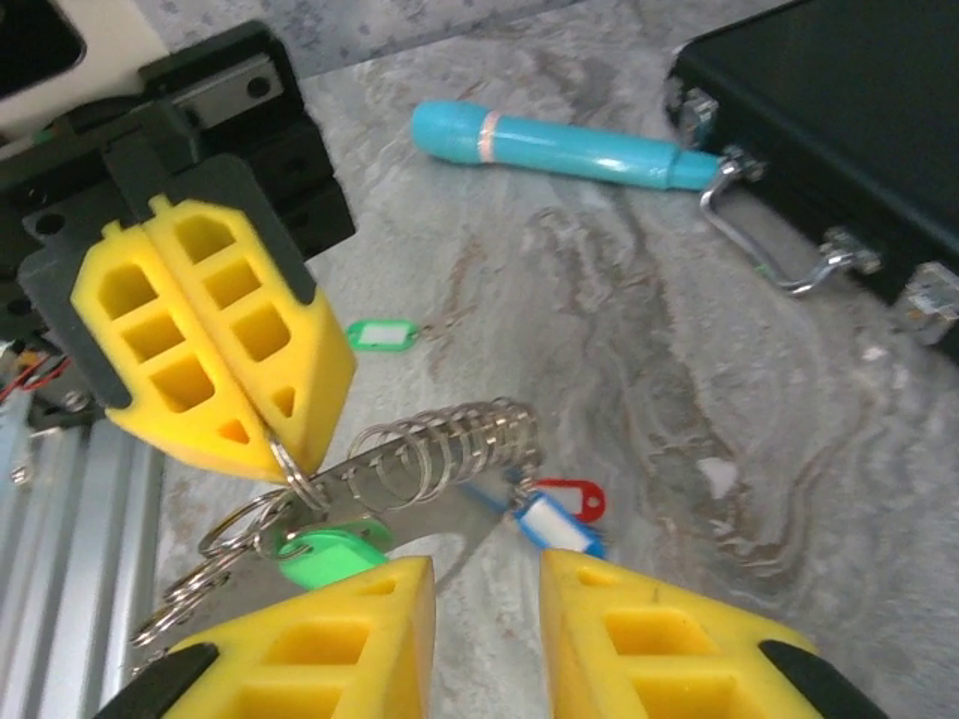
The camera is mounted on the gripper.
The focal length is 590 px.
Passing an item from the spot of the green key at (333, 548) to the spot of the teal tube at (570, 143), which image direction does it move: right or left?

right

If the camera rolled a full turn around its lens axis, which side of the image would the green key at (333, 548) be on, right or left?

left

Rotating the image by a full turn, which half holds the black case at (839, 120), right or left?

right

Turn this photo upside down. Is the gripper then to the left or right of the teal tube at (570, 143)?

right

